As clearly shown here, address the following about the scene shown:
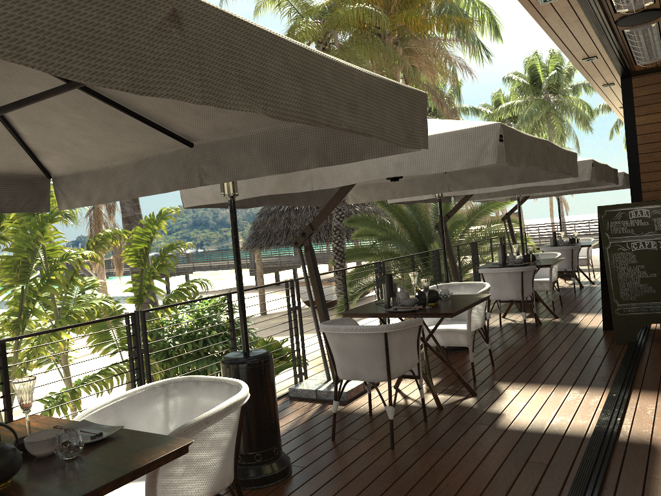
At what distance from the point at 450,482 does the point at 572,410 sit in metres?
1.39

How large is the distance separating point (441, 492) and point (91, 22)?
279 centimetres

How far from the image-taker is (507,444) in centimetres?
349

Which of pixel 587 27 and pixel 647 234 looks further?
pixel 647 234

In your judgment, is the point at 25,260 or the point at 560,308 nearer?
the point at 25,260

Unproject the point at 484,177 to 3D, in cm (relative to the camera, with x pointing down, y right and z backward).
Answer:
(-57, 146, -542)

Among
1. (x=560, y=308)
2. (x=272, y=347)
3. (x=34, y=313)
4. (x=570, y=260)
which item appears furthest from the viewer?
(x=272, y=347)

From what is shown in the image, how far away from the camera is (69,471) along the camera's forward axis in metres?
1.72

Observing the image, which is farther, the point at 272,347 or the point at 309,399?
the point at 272,347

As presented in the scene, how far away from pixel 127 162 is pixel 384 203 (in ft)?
39.9

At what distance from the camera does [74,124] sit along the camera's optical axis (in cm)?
262

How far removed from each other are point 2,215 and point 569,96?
133 feet

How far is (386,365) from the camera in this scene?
3.65 meters

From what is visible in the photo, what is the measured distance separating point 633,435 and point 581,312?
4.43 meters

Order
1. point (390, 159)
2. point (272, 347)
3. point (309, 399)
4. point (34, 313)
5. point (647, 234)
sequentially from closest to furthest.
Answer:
point (390, 159), point (309, 399), point (647, 234), point (34, 313), point (272, 347)

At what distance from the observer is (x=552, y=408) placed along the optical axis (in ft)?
13.3

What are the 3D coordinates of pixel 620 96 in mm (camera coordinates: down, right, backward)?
(-2083, 4303, -8488)

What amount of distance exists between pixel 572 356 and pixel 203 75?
5205 mm

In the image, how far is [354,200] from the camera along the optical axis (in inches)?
243

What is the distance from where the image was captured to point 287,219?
23346 mm

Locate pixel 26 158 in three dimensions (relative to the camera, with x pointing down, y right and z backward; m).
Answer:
(-0.42, -1.63, -3.07)

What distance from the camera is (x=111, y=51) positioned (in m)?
0.95

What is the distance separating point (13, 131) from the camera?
8.91 feet
